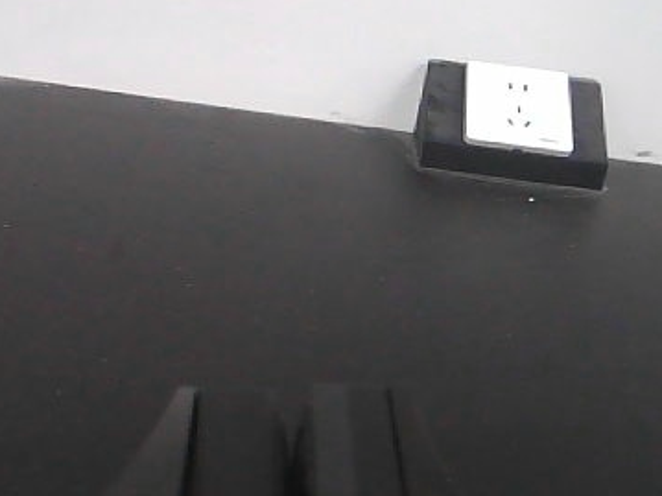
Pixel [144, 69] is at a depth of 79.6 cm.
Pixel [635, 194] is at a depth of 74.9 cm.
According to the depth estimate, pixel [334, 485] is 9.6 cm from the camera.
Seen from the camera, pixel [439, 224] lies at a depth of 64.0 cm.
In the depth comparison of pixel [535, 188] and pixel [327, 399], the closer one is pixel [327, 399].
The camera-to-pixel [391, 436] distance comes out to 10.5 cm.
